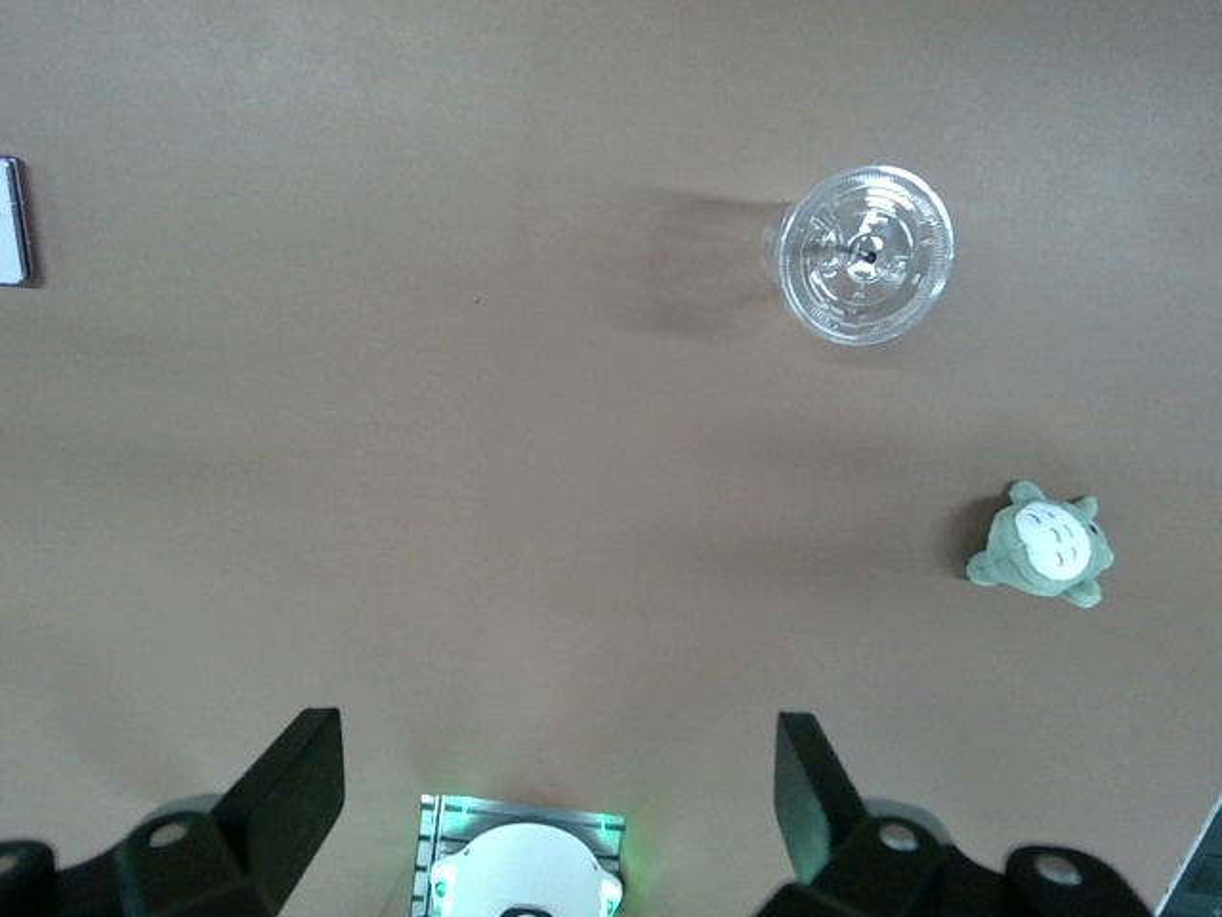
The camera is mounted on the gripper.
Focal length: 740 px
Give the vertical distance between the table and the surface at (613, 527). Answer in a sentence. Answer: Its height is 0.000 m.
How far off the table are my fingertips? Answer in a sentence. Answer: The tips are 0.429 m up.
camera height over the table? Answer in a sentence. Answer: It's 0.566 m up.
